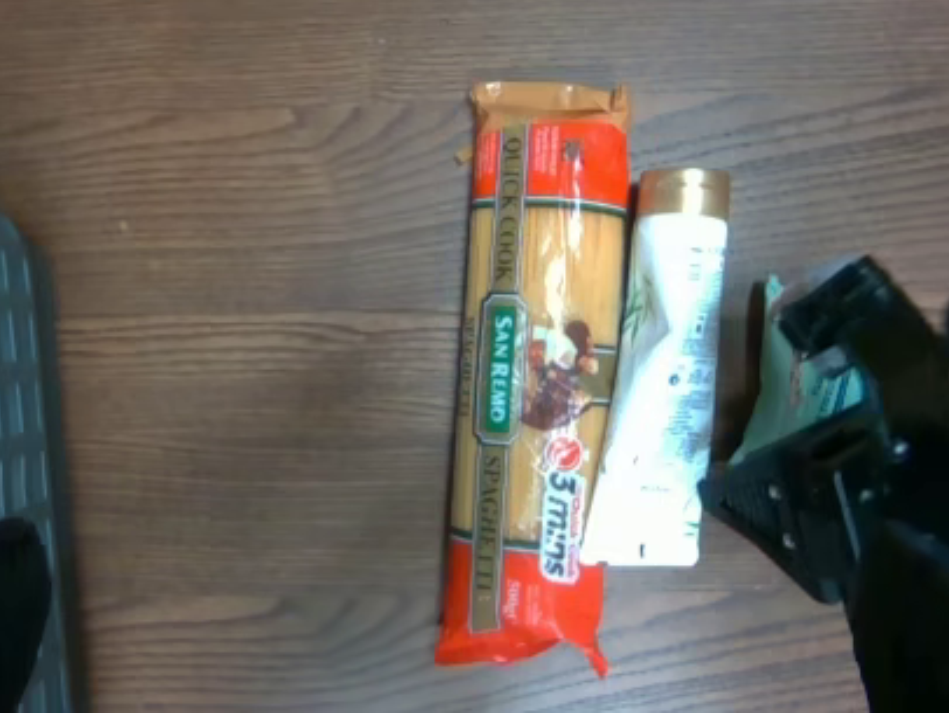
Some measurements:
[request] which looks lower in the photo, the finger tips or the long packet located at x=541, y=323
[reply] the finger tips
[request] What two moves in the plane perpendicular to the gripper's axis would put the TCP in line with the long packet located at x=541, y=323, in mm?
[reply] right by 55 millimetres, then down by 118 millimetres
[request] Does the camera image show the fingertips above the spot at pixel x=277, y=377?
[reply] no
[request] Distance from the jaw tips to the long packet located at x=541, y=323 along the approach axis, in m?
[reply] 0.284 metres
